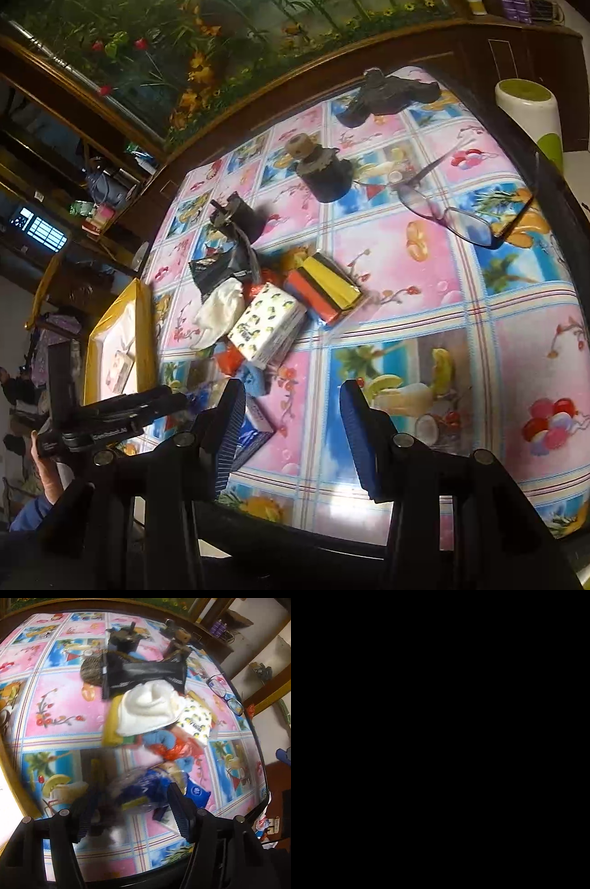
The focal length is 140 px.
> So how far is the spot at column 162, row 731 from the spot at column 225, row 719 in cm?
22.5
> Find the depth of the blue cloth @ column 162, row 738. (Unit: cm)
16.7
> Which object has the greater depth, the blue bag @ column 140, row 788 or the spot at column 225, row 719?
spot at column 225, row 719
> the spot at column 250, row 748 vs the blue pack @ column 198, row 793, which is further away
spot at column 250, row 748
